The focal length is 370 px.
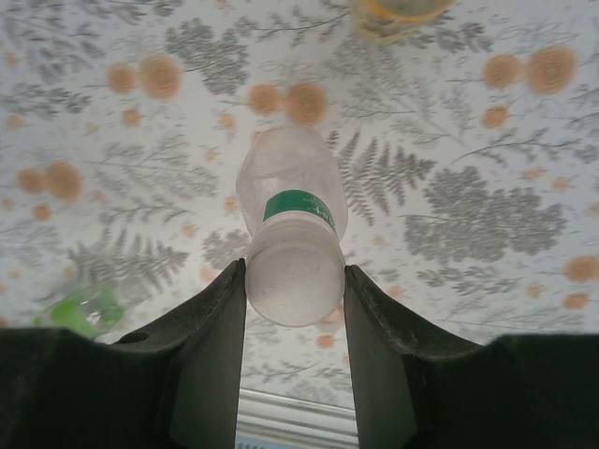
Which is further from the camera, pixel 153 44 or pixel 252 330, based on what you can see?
pixel 153 44

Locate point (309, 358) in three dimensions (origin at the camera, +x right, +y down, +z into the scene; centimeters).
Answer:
(1.0, 17.1, 46.3)

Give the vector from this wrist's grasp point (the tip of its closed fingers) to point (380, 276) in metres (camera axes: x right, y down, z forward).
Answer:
(0.090, 0.040, 0.260)

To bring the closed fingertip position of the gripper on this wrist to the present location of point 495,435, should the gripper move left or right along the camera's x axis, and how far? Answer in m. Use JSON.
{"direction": "right", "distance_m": 0.017}

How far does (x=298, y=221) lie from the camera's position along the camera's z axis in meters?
0.146

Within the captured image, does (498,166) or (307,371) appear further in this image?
(307,371)

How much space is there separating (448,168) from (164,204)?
0.304 meters

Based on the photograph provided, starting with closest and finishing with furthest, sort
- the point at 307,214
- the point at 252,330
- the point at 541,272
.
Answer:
the point at 252,330 → the point at 307,214 → the point at 541,272

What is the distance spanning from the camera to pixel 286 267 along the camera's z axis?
0.135 metres

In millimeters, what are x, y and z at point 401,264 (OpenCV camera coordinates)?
(108, 45, 401)

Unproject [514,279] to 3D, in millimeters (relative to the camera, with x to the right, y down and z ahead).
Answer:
(227, 60, 390)

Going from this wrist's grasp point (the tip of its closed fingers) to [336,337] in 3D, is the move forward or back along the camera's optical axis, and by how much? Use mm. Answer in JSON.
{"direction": "back", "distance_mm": 74}

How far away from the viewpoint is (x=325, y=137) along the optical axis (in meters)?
0.363

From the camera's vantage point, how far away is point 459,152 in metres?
0.352

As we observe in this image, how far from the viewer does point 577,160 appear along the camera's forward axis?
340mm

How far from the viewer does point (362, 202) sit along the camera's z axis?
38.2cm

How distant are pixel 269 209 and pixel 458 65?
0.255m

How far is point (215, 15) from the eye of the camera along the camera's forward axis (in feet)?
1.103

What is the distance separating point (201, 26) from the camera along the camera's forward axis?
0.341m

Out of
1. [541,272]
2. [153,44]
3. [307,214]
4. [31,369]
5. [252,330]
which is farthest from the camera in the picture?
[541,272]

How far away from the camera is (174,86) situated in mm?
364

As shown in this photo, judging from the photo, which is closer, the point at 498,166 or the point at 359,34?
the point at 359,34

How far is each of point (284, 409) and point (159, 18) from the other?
0.487m

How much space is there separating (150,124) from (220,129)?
0.076m

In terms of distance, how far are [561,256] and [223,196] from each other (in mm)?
358

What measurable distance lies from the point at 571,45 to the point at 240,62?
0.290 m

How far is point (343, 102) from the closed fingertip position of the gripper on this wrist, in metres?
0.244
